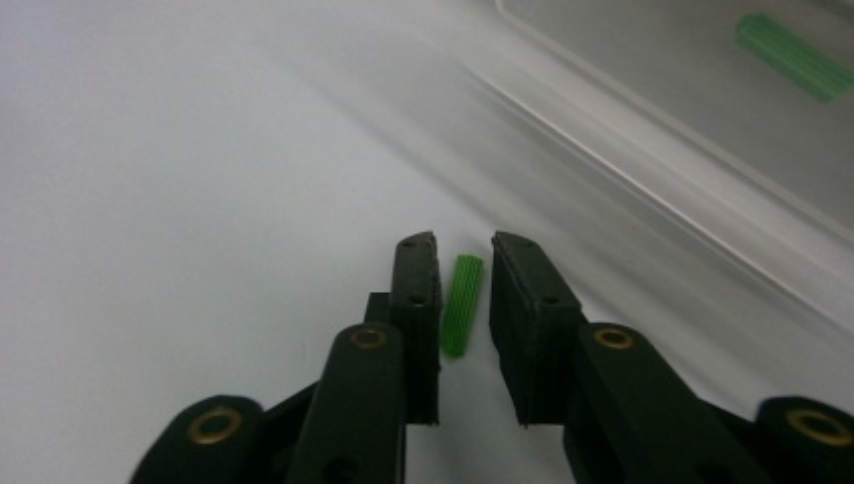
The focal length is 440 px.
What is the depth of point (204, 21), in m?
0.138
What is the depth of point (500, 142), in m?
0.123
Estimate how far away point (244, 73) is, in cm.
13.3
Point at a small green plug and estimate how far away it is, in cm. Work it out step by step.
Pixel: (462, 301)
Endpoints: (449, 355), (472, 254)
Span in the image = √((472 − 449)² + (355 − 254)²) = 104 px
Physical span ≈ 2.6 cm
Distance from the camera = focal length × physical span ÷ span in the image = 440 × 2.6 ÷ 104 = 11.0 cm
